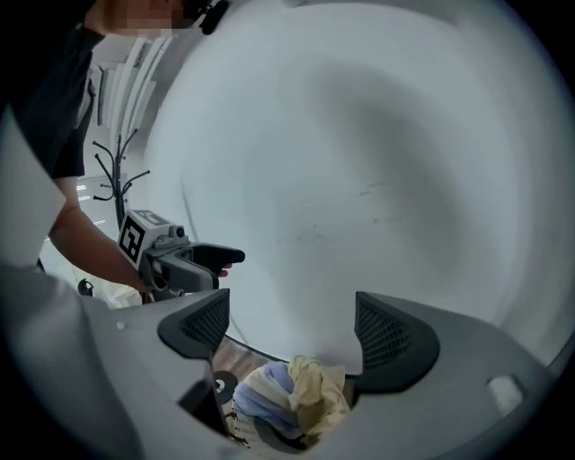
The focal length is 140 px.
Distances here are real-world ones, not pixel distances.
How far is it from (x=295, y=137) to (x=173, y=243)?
0.394 meters

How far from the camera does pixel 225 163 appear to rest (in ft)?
1.668

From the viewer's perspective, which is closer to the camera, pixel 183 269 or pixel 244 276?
pixel 183 269

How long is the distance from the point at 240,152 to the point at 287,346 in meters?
0.995

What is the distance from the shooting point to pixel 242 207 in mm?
516

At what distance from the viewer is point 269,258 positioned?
509mm

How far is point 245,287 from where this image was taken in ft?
2.092

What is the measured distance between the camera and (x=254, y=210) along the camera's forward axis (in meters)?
0.490

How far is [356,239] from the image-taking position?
1.156 ft

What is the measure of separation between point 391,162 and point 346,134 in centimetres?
13.3

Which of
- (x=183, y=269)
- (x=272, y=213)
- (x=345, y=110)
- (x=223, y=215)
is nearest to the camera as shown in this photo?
(x=183, y=269)

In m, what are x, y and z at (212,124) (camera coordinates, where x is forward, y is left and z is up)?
(0.505, 0.372, 0.477)

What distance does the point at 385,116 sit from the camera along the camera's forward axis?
239mm

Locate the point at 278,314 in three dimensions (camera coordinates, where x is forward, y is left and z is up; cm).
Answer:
(57.6, 6.0, -43.4)

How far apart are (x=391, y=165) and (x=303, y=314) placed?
1.970 ft

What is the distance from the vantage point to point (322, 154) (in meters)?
0.339

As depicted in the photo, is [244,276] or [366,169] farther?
[244,276]
